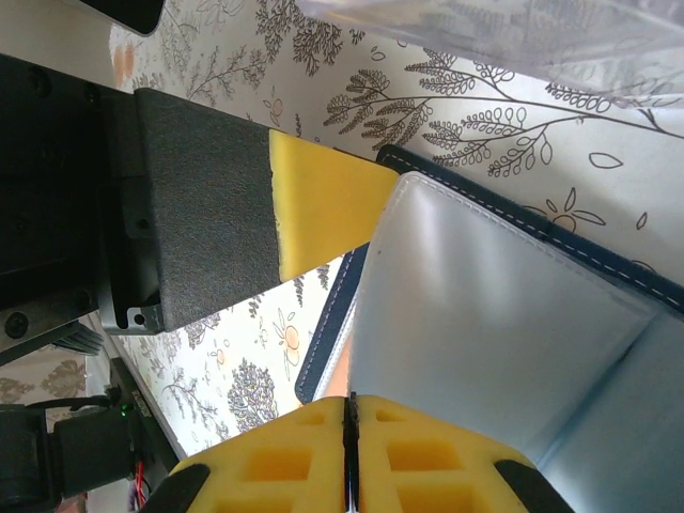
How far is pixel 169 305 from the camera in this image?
98mm

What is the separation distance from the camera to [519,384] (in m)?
0.09

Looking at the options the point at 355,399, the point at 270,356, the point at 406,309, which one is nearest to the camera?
the point at 355,399

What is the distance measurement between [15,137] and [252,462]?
8.0 centimetres

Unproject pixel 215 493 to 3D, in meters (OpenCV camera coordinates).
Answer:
(-0.018, 0.032, 0.056)

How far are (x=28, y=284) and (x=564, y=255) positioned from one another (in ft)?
0.41

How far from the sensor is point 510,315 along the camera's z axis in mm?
96

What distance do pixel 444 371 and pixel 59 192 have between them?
0.342 feet

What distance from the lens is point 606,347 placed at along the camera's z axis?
0.08m

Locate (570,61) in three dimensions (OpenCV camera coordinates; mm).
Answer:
(49, -42, 90)

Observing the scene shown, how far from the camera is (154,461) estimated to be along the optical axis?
13.14 inches

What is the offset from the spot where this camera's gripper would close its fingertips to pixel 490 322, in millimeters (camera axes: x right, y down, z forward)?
(33, -20, 6)

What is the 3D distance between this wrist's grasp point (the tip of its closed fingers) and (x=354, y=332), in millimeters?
41

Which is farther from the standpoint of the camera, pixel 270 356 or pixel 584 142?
pixel 270 356

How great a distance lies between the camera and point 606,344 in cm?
8.2

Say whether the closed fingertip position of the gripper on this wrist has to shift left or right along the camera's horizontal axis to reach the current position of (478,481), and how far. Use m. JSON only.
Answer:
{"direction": "right", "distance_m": 0.017}

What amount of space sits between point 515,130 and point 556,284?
3.8 centimetres

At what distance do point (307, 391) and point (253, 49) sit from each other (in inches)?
6.12

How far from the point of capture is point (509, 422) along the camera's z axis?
9.7 centimetres

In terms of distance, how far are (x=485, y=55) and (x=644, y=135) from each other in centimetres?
4.3

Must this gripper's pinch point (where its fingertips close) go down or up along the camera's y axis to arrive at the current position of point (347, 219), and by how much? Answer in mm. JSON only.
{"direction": "up", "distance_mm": 45}

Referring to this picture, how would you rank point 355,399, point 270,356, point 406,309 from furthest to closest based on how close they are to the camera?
point 270,356 > point 406,309 > point 355,399

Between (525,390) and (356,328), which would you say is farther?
(356,328)

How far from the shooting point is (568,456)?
8.7 cm

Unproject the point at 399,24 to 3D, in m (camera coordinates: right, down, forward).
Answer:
(0.016, -0.069, 0.124)

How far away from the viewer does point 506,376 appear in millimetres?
97
